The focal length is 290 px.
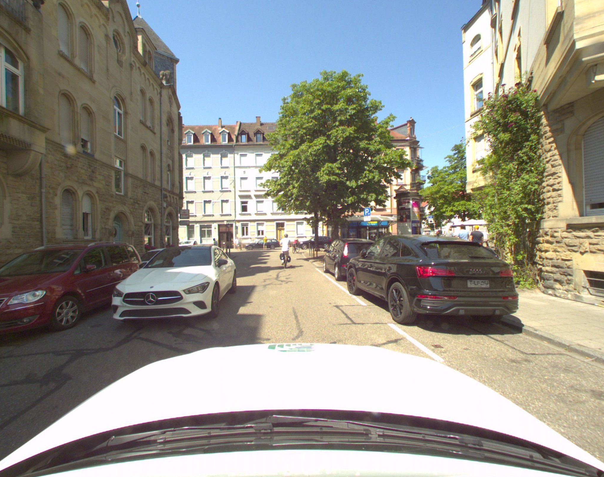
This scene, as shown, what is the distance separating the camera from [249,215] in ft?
142

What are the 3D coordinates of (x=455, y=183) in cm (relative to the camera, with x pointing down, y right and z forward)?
(-487, 1355, 2638)

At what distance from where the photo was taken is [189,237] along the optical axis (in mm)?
42751

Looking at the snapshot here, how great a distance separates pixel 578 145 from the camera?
6622 millimetres

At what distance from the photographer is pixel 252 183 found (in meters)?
43.2

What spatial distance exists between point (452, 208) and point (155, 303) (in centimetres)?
2938

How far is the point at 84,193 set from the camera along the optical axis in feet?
40.3

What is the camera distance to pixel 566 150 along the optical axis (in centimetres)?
674

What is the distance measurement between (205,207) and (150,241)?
23.8m

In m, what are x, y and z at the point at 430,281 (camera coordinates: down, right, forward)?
(0.68, 2.02, 4.71)

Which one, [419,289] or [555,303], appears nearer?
[419,289]

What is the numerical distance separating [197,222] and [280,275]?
33.9 meters

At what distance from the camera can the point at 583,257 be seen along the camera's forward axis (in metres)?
6.41

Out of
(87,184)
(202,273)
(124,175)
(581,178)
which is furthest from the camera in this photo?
(124,175)

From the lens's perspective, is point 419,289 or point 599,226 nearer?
point 419,289

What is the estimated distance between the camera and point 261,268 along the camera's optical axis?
15.4 m

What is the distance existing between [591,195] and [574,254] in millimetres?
1291

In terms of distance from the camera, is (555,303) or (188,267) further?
(555,303)

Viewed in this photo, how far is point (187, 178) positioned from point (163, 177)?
75.9ft

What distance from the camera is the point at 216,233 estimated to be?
42.7 meters

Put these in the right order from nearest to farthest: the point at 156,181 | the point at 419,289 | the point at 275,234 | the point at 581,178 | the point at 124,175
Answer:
the point at 419,289
the point at 581,178
the point at 124,175
the point at 156,181
the point at 275,234

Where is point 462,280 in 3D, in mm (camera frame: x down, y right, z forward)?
(658, 2521, 4715)

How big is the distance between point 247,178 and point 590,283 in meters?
40.9
